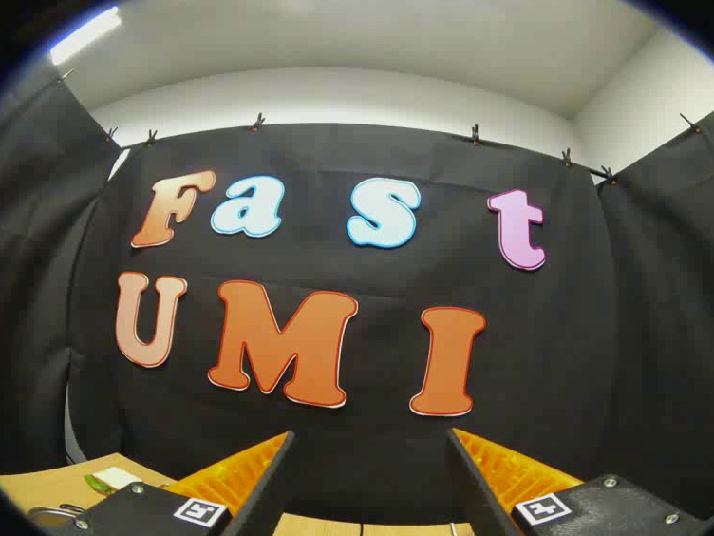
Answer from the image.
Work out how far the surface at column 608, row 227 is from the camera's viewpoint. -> It's roughly 79.2 cm from the lens.
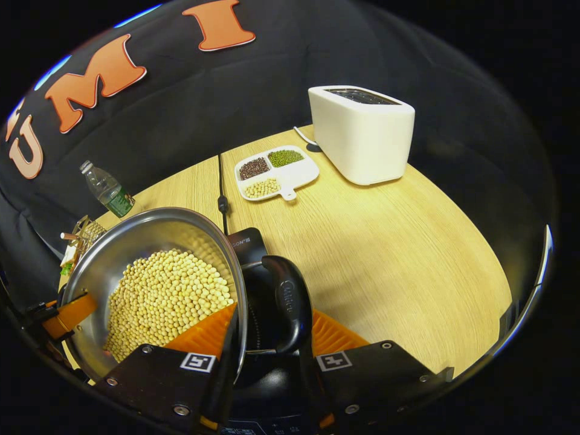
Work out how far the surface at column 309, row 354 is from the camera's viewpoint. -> It's roughly 7.3 cm from the lens.
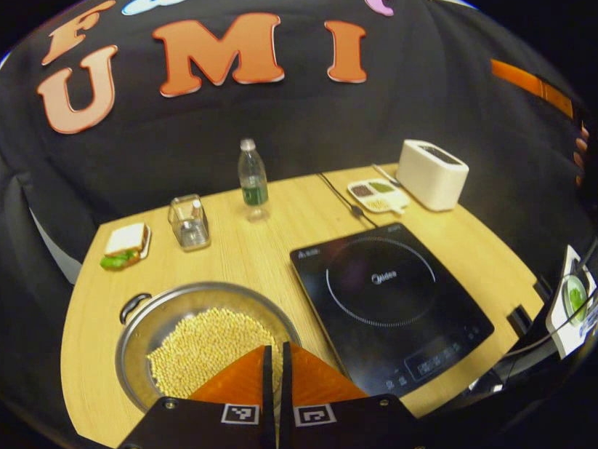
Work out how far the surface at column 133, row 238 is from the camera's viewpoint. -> It's roughly 39.1 cm from the lens.
